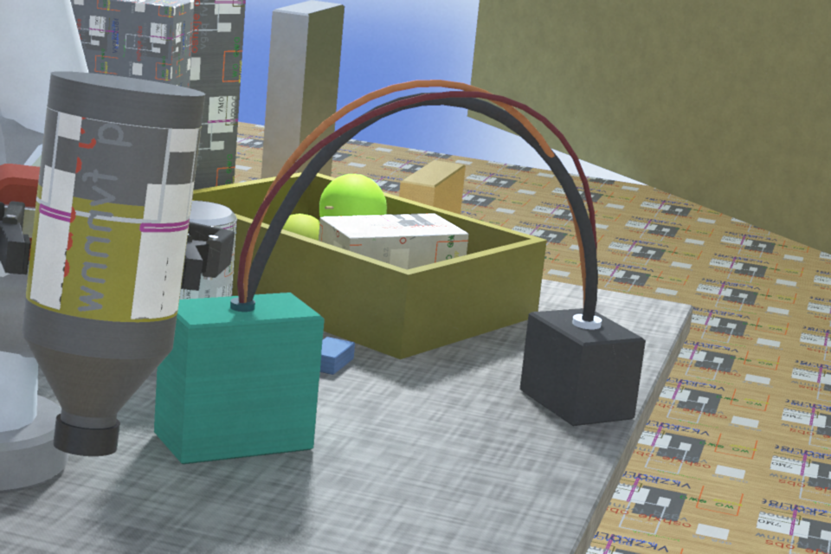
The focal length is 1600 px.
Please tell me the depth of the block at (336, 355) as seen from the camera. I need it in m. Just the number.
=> 1.30
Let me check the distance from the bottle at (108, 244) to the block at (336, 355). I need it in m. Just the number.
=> 0.60
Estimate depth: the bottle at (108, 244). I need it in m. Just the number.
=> 0.71
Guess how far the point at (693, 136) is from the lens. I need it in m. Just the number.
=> 5.71
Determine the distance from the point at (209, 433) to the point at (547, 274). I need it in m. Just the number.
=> 3.60
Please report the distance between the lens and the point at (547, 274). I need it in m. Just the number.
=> 4.66
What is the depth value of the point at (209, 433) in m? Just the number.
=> 1.10
